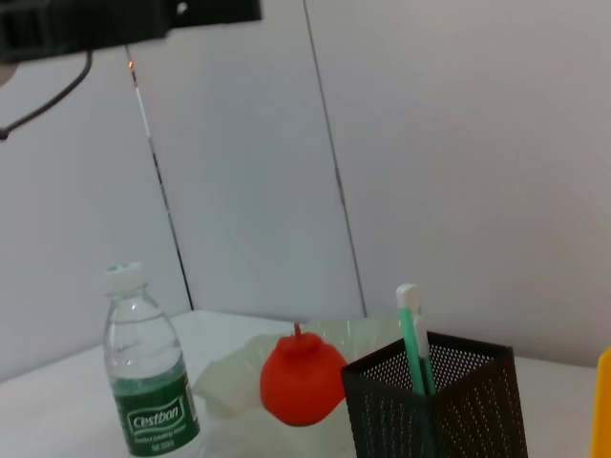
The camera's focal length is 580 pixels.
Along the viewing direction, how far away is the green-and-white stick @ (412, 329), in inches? 14.6 inches
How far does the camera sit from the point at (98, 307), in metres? 0.935 metres
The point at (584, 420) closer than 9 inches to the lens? no
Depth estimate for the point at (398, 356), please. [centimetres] 37.1 centimetres
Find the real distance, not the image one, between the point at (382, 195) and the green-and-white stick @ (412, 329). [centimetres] 32.2 centimetres
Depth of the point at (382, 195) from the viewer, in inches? 26.6 inches
